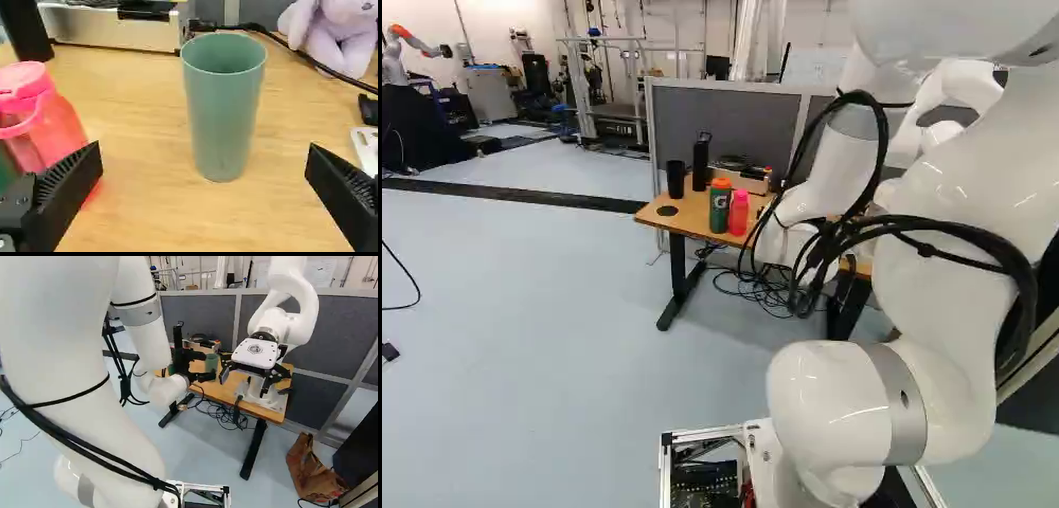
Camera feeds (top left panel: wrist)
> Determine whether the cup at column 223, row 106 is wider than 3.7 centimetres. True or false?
true
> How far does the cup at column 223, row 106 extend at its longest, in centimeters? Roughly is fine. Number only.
17
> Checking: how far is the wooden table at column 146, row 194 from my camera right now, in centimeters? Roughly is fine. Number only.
30
